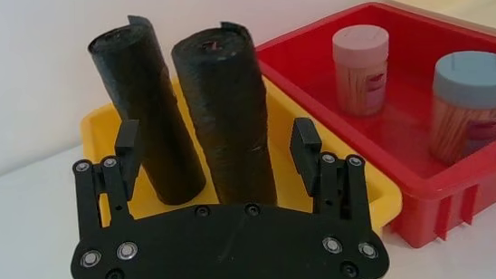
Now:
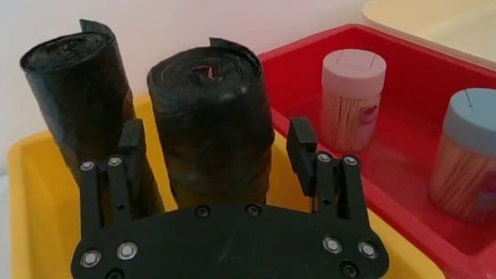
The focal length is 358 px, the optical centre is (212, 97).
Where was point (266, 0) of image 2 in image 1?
out of view
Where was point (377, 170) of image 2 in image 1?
[385, 130]
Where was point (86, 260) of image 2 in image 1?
on the gripper
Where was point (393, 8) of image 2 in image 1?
out of view
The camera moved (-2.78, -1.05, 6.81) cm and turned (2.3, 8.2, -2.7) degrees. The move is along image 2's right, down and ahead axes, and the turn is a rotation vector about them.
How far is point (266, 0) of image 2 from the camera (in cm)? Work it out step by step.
Same point in image 1: out of view, so can't triangulate
Depth ≈ 42.1 cm
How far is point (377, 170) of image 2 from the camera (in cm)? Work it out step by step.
Same point in image 1: (385, 130)
Lens distortion: small
Corrected for the turn = (385, 130) rotated by (-2.3, -8.2, 2.7) degrees = (324, 149)
Shift in x = 324 - 377 = -53 px
Pixels from centre = 324 - 212 = 112 px
Depth = (focal length · move right - pixels from centre · move ahead) / shift = (358 · (-2.78) - 112 · 6.81) / (-53) = (-995.24 - 762.72) / (-53) = -1757.96 / (-53) = 33.2 cm
